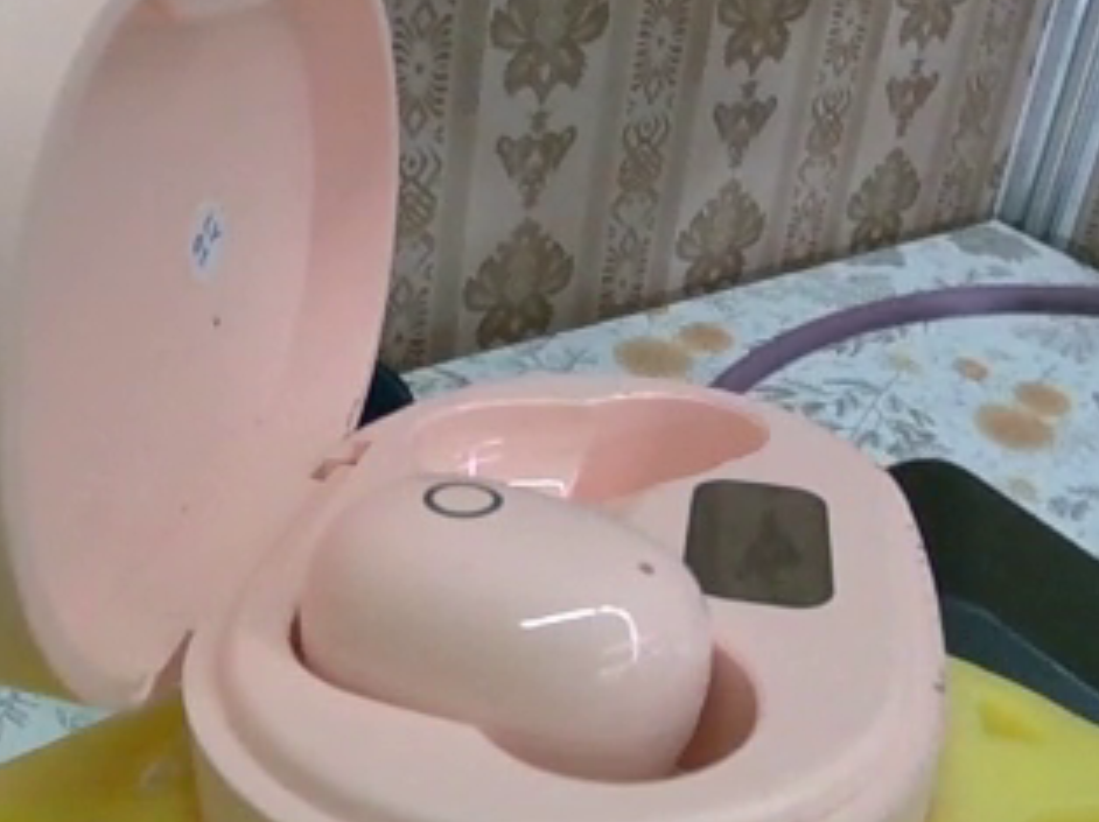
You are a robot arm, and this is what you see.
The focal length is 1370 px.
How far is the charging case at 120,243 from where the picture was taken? 7.6 cm
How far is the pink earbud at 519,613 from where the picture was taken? 6.3 cm
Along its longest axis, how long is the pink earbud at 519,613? 2.0 cm
